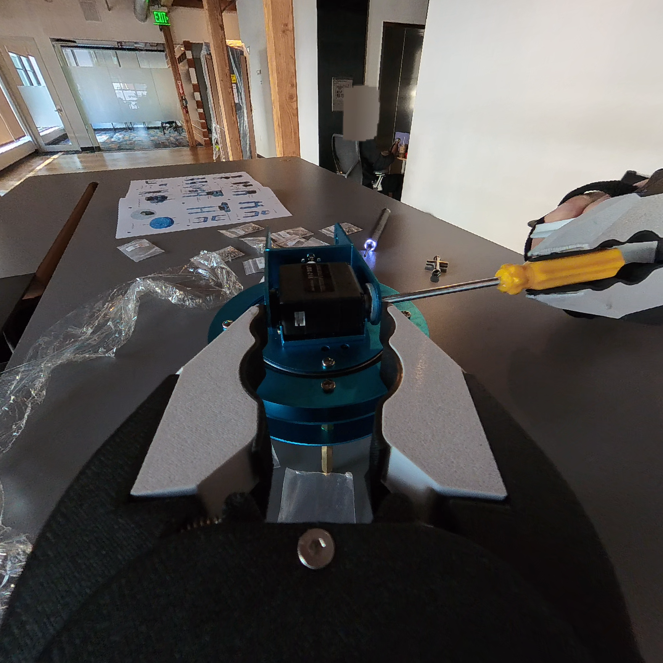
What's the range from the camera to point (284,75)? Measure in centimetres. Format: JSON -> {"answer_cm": 244.6}
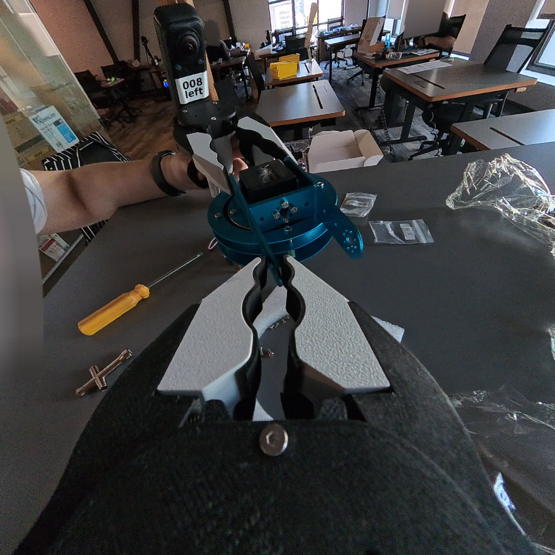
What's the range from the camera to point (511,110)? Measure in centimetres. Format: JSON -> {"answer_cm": 305.9}
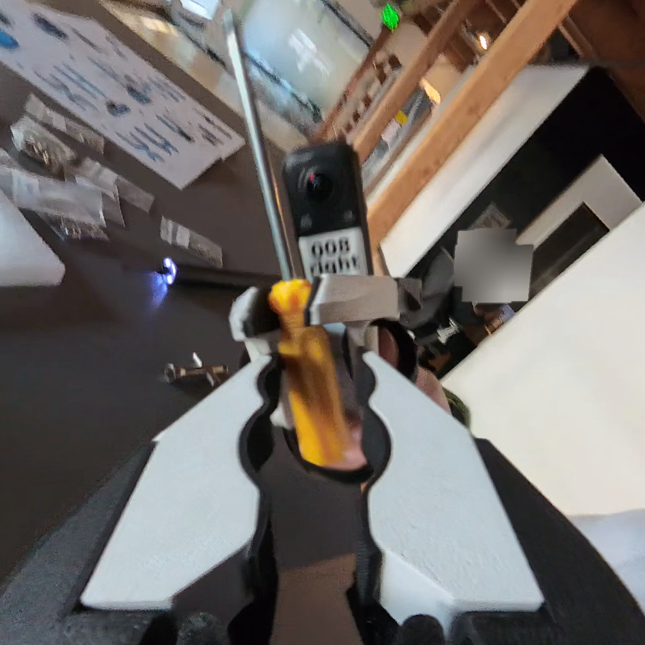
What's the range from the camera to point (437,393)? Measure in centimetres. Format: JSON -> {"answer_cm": 29.6}
